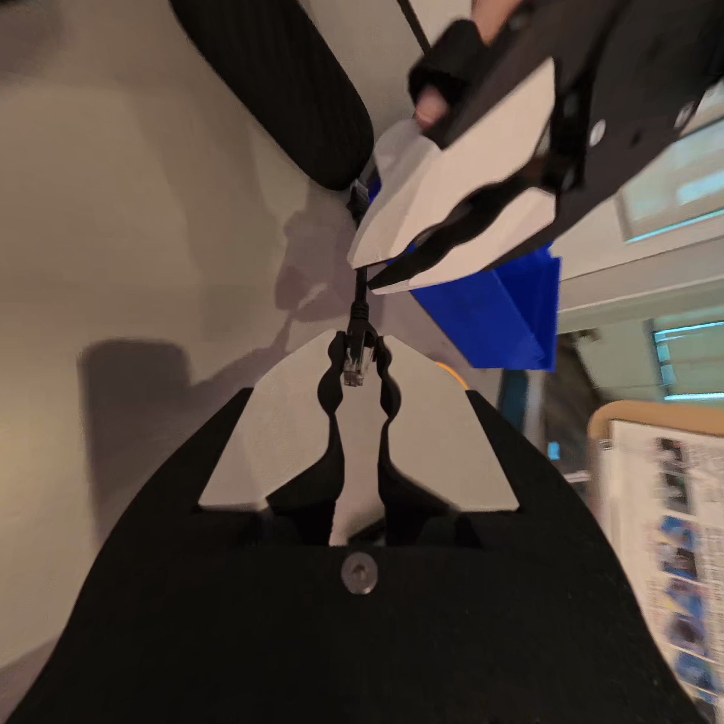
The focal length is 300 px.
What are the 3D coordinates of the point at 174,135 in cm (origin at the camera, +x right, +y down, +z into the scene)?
(-12.5, -15.1, 20.3)

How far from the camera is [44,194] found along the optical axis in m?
0.156

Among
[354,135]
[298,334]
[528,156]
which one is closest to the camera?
[528,156]

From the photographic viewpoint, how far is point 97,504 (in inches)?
6.09

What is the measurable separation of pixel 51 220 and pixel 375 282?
0.170 metres

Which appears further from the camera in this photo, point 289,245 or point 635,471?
point 635,471

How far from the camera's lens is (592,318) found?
3153 millimetres

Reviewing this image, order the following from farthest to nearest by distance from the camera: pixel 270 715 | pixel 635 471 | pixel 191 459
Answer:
pixel 635 471 > pixel 191 459 > pixel 270 715

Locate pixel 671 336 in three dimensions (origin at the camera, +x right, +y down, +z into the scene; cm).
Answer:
(357.6, -29.8, 350.7)

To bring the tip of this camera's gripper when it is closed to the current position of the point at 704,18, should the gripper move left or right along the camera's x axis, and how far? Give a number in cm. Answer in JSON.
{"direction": "right", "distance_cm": 10.9}

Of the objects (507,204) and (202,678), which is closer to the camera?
(202,678)

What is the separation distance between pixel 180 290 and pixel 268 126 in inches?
6.37

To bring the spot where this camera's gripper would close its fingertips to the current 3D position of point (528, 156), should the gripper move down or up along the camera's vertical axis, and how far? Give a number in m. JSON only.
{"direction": "up", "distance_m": 0.069}

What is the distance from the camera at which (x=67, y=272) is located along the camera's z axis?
0.158 m

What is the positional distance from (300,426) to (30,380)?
155 mm

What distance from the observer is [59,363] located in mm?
152

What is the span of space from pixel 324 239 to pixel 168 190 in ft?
0.411

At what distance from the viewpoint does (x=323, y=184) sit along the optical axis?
0.927 ft

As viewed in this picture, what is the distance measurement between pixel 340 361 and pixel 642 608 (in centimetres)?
40.3

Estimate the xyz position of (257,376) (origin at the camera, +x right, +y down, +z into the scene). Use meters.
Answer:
(-0.077, 0.010, 0.222)

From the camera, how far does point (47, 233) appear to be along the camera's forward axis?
0.155 m

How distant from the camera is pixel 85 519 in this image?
0.495 ft

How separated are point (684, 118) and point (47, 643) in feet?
1.159

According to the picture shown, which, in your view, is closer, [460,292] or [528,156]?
[528,156]

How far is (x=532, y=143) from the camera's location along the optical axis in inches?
4.46

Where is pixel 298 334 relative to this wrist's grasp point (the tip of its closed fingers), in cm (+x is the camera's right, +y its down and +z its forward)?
(-5.2, -1.2, 10.7)

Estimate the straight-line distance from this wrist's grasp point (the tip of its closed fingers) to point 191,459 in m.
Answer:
0.088
